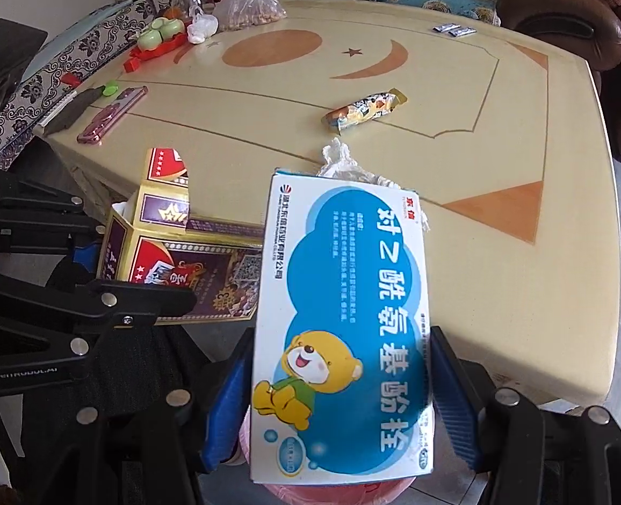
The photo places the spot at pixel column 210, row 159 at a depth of 0.391 meters.
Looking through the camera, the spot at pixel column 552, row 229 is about 0.269 meters away.
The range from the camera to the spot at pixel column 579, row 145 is 0.328 meters.
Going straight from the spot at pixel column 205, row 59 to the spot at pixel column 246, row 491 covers 0.916 meters.
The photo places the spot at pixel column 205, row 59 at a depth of 0.593 meters.
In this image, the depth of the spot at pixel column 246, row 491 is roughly 0.559 meters.
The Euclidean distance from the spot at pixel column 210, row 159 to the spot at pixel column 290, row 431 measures 0.367 meters.
